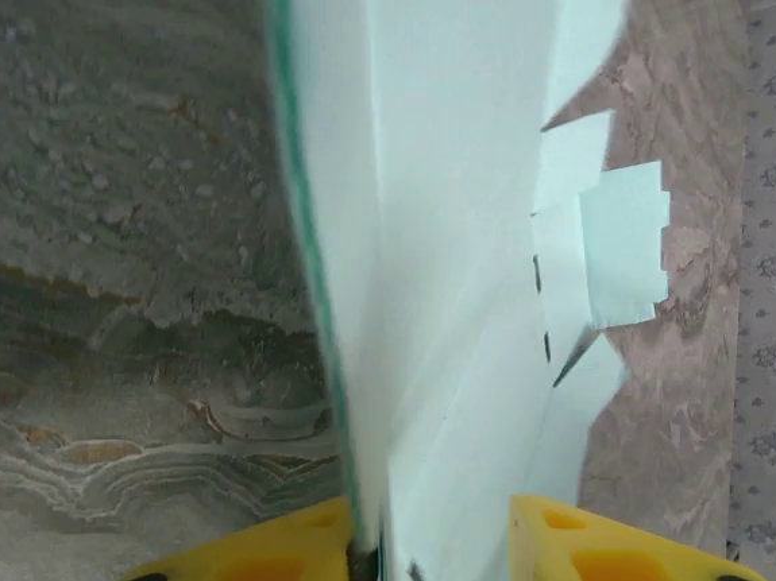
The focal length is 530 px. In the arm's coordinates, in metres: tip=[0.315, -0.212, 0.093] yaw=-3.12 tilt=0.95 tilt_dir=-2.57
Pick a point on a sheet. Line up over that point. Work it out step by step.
Sheet: pixel (452, 270)
Going straight down, the gripper lands at: (218, 452)
Offset right in the image ≈ 0.095 m
Offset up in the image ≈ 0.056 m
Image right, in the arm's axes = (cos(yaw), sin(yaw)) = (cos(-3.12), sin(-3.12)) = (-1.000, -0.022)
Image up, in the arm's axes = (-sin(yaw), cos(yaw)) = (0.022, -1.000)
Move = offset right × image right + offset up × image up = 0.095 × (-1.000, -0.022) + 0.056 × (0.022, -1.000) = (-0.094, -0.058) m
Goal = tip + move = (0.315, -0.212) + (-0.094, -0.058) = (0.221, -0.270) m
Distance to move = √((-0.094)² + (-0.058)²) = 0.110 m
Lined up before the move (within 0.02 m)? 0.110 ≥ 0.02, so no
